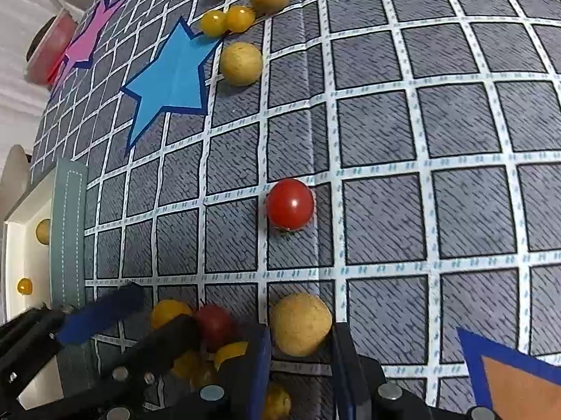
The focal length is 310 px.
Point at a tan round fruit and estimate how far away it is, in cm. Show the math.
Position in the image: (301, 317)
Edges: (280, 350), (316, 297)
Apparent size = sqrt((316 - 280)^2 + (350 - 297)^2) = 64 px
Real size: about 2.5 cm
Distance = focal length * real size / apparent size = 310 * 2.5 / 64 = 12.1 cm
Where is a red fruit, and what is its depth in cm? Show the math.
Position in the image: (290, 205)
Edges: (290, 179), (290, 231)
Apparent size = 231 - 179 = 52 px
Real size: about 2.2 cm
Distance = focal length * real size / apparent size = 310 * 2.2 / 52 = 13.1 cm
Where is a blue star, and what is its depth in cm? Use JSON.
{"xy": [169, 83], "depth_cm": 19.7}
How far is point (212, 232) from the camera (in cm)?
16.4
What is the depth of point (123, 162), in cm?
20.9
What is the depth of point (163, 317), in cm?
14.9
